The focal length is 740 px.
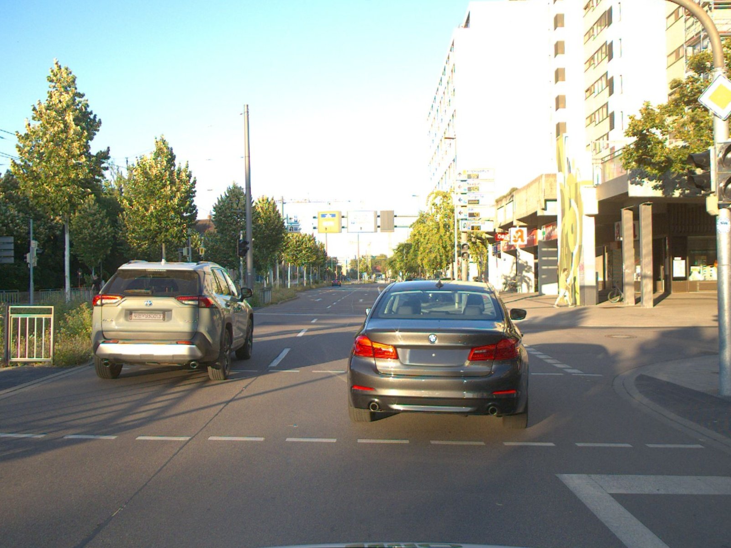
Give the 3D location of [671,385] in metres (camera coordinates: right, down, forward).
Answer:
(4.26, 1.48, 10.29)

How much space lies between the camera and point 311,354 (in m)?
14.2

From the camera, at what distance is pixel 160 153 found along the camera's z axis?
92.5 ft

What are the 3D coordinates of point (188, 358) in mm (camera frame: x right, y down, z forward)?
(-2337, 1069, 9772)

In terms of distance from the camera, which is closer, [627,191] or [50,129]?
[50,129]

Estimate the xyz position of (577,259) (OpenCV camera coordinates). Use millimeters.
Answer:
(10234, -673, 35652)

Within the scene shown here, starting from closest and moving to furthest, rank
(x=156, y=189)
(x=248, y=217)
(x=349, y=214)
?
1. (x=156, y=189)
2. (x=248, y=217)
3. (x=349, y=214)

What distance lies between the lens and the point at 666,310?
2794 cm

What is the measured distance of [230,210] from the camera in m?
44.5

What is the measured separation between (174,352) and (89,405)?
1329 mm

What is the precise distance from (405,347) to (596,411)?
9.14 ft

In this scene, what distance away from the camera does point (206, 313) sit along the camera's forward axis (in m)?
9.85

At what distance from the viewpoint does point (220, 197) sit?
44.6 m

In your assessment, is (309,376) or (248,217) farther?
(248,217)

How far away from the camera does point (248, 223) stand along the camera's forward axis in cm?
3777

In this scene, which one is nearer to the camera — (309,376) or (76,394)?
(76,394)

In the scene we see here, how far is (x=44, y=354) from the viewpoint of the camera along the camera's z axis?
42.0ft

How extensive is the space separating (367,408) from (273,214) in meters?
49.1

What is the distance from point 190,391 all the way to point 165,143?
2012 cm

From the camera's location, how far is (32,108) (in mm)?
18313

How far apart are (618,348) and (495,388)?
34.1ft

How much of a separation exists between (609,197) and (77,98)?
2333 centimetres

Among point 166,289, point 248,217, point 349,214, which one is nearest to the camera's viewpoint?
point 166,289
